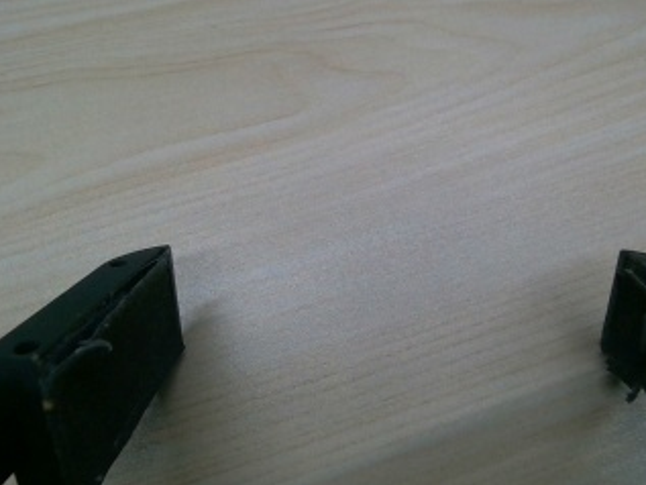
<question>From where this photo was taken, how far away is the spot at (341, 347)? Answer in inches. A rough figure will do.</question>
<answer>4 in.</answer>
<question>what is distance of the spot at (157, 88) to the camera
Answer in inches. A rough figure will do.</question>
<answer>5 in.</answer>
<question>What's the distance between the spot at (225, 151) and the spot at (473, 229)? Answer in inches. A rough figure will do.</question>
<answer>3 in.</answer>
